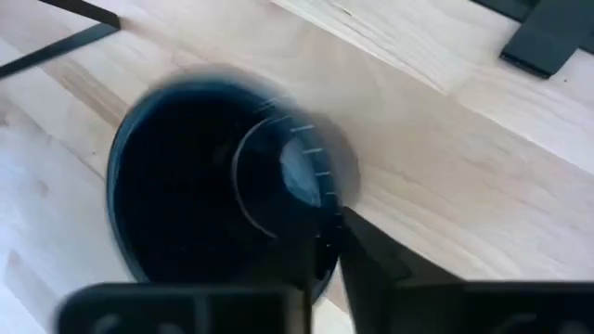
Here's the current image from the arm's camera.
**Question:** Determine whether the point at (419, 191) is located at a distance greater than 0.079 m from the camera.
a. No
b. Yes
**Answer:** b

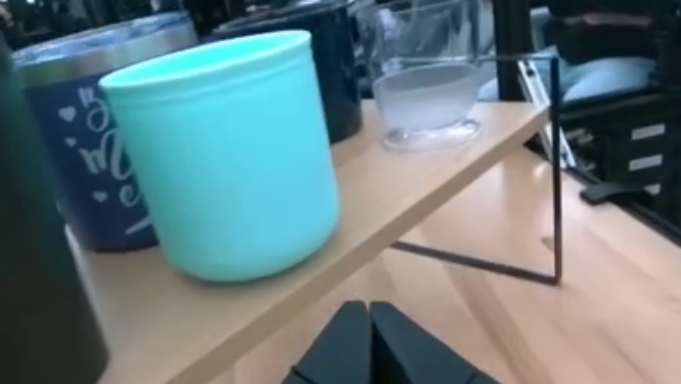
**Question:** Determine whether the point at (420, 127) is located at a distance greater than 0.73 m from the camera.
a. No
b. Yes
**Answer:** a

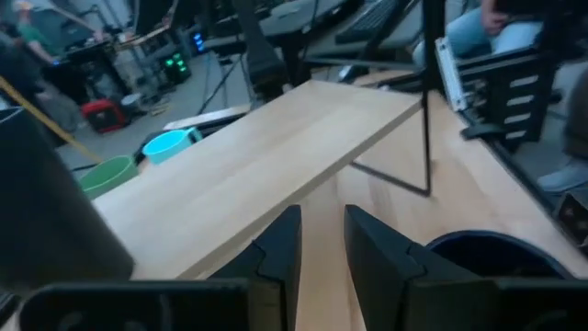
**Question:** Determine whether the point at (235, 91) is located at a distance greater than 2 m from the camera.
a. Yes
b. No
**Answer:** a

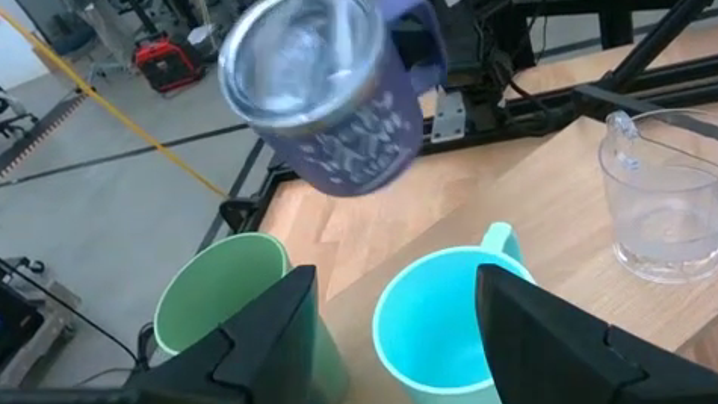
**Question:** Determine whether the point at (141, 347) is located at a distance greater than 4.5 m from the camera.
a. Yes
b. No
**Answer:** b

